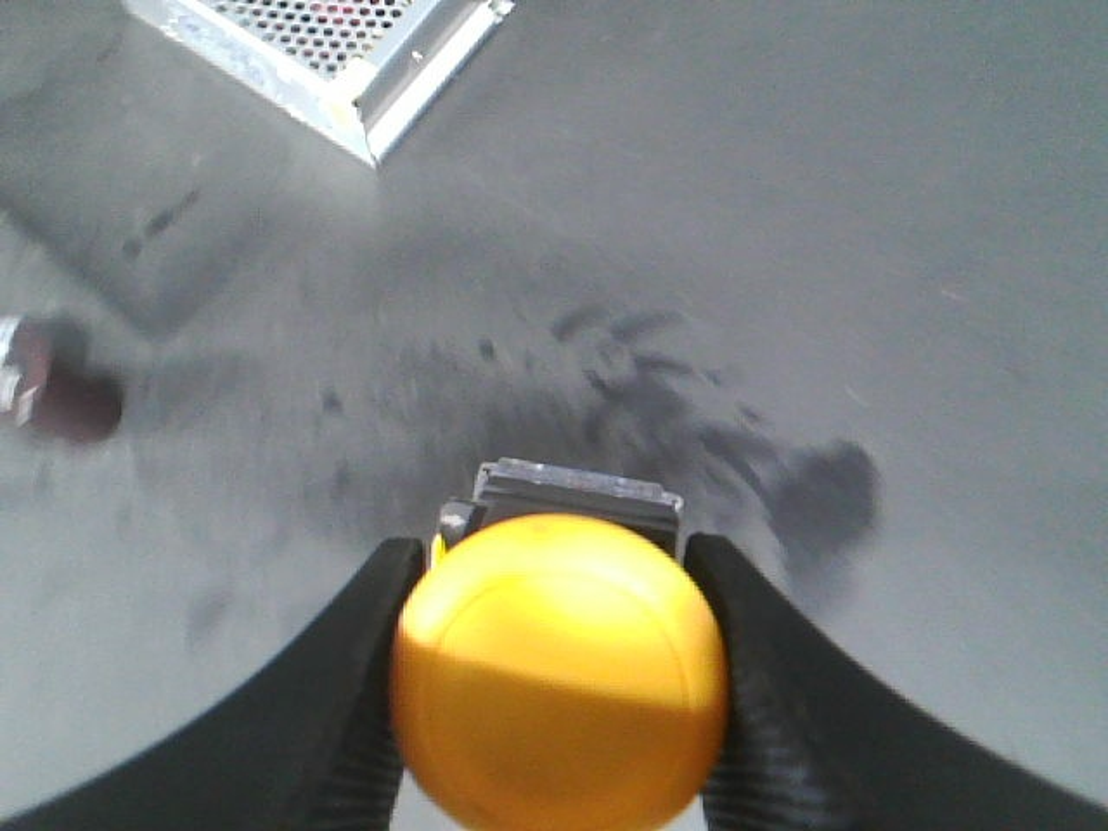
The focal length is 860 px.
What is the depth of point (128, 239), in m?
0.335
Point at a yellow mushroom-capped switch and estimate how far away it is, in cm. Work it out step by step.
Position in the image: (560, 665)
Endpoints: (393, 672), (726, 672)
Apparent size = 726 - 393 = 333 px
True size: about 3.5 cm
Depth = focal length * true size / apparent size = 860 * 3.5 / 333 = 9.0 cm
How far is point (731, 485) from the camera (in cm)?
31.3
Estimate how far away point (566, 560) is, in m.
0.091
